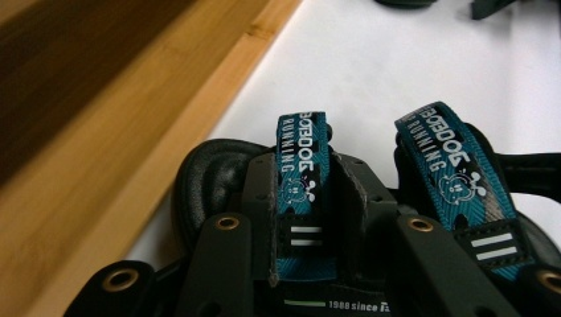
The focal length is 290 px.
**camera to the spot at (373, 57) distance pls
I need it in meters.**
0.24m

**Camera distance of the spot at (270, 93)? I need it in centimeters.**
20cm

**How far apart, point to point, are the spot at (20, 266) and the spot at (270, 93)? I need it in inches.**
6in

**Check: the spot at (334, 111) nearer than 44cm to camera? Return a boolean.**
true

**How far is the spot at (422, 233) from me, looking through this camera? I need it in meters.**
0.07m

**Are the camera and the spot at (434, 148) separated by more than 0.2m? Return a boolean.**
false

